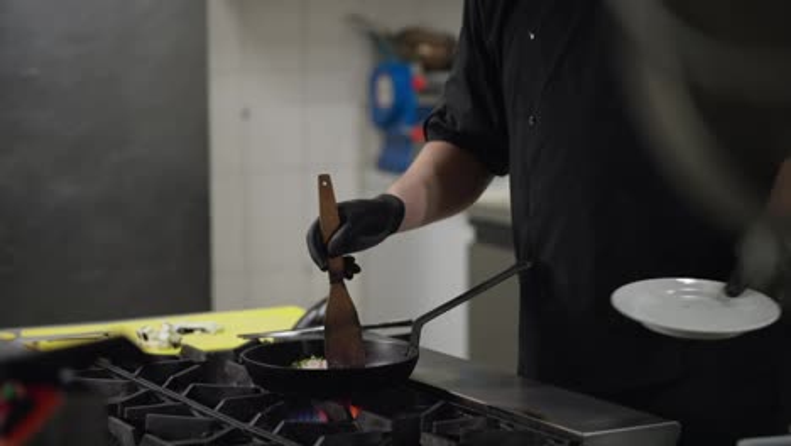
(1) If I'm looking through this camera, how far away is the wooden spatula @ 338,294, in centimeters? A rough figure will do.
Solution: It's 284 cm away.
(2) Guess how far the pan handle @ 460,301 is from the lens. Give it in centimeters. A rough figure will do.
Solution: I'd say 283 cm.
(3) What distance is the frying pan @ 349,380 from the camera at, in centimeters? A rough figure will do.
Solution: Estimated at 267 cm.
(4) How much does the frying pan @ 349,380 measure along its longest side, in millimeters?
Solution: That's around 428 mm.
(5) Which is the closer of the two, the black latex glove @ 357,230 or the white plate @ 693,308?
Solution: The white plate, by the look of it.
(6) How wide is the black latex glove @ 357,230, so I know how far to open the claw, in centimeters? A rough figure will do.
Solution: I'd put it at 9 cm.
